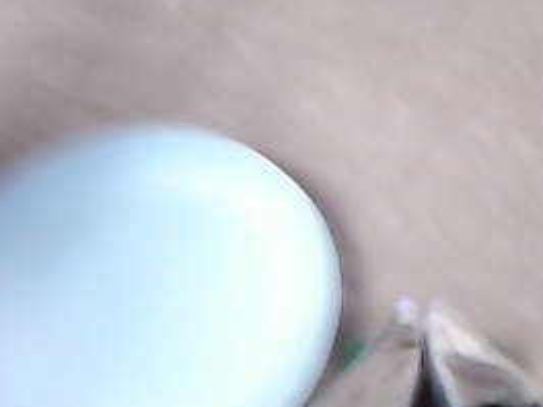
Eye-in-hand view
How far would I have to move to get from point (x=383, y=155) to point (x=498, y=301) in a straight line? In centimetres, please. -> 10.8 centimetres.
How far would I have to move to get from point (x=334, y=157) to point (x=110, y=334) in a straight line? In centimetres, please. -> 14.6 centimetres.
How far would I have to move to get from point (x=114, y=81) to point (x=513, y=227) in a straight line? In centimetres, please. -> 25.4 centimetres.
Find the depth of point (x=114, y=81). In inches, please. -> 22.4 inches.
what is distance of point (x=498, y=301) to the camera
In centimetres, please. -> 44.0 centimetres.
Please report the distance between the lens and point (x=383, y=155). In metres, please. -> 0.502 metres.
